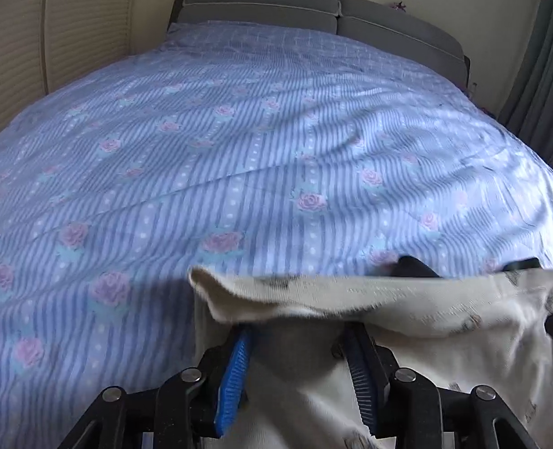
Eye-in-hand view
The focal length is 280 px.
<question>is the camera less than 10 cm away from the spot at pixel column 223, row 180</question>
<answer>No</answer>
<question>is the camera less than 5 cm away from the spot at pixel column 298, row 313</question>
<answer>No</answer>
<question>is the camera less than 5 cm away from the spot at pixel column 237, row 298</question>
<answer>No</answer>
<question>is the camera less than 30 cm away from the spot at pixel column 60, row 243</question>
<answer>Yes</answer>
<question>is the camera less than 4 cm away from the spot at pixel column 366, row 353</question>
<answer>No</answer>
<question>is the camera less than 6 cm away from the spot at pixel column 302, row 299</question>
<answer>No</answer>
